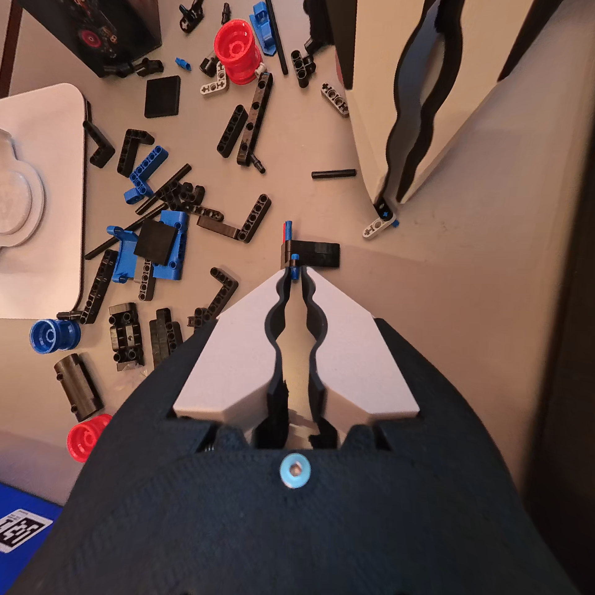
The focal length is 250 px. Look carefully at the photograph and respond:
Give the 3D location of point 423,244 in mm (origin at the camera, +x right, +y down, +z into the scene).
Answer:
(84, -36, 168)

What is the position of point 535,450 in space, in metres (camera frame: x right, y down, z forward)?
(0.142, 0.091, 0.149)

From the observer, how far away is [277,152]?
0.634 feet

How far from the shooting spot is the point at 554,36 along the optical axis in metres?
0.153

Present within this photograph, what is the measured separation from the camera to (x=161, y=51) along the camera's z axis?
0.220m

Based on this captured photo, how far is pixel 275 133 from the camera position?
194 millimetres

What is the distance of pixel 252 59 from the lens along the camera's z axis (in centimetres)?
18.8

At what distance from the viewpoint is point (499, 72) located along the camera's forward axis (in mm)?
105

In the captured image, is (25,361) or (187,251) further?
(25,361)

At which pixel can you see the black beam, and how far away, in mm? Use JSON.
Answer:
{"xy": [317, 254], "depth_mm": 172}

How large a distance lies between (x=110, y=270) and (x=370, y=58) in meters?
0.241

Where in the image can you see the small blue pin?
(295, 270)

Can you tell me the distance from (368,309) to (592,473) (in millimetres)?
137

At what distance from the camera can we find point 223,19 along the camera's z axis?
201 mm

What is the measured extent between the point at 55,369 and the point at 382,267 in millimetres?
297

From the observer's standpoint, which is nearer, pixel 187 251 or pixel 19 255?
pixel 187 251

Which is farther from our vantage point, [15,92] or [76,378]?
[15,92]

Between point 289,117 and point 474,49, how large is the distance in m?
0.126

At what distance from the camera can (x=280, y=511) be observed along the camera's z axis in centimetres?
4.4
